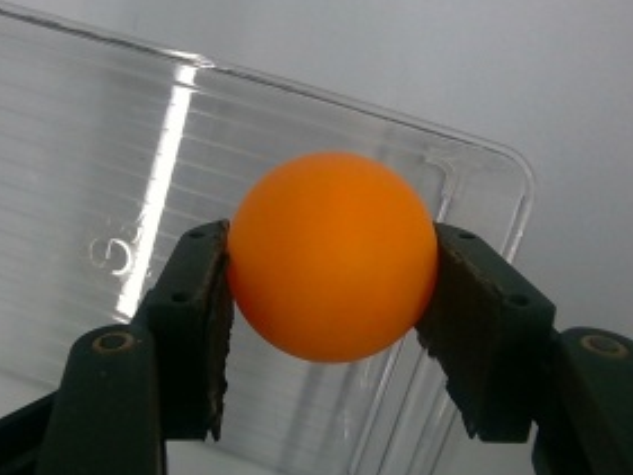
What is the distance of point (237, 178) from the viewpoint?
0.20 m

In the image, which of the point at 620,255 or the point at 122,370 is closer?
the point at 122,370

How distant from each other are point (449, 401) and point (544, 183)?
9.6 centimetres

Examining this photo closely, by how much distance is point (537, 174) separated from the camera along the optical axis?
190mm

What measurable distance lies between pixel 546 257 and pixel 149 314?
0.17 metres

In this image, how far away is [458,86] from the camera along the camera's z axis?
0.19 m

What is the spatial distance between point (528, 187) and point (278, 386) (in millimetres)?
130

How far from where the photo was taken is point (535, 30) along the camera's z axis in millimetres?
180

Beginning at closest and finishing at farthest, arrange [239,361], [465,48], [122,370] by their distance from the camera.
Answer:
[122,370]
[465,48]
[239,361]

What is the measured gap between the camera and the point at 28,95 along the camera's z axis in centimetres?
19.9

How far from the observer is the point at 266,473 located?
22.1 centimetres

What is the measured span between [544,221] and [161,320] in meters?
0.17

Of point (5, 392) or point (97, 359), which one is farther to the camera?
point (5, 392)

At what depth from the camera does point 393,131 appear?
190mm

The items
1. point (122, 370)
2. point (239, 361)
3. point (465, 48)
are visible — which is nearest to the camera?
point (122, 370)

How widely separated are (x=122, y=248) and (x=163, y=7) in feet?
0.33

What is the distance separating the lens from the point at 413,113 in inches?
7.44

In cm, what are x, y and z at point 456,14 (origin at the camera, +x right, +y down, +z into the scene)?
(5.1, -8.2, 18.1)

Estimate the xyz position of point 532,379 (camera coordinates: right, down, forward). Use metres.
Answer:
(0.030, 0.020, 0.069)

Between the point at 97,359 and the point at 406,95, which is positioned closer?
the point at 97,359

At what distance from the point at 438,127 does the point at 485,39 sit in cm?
3.5

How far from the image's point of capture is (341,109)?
0.19 m

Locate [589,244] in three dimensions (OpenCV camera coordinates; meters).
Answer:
(0.103, 0.002, 0.193)
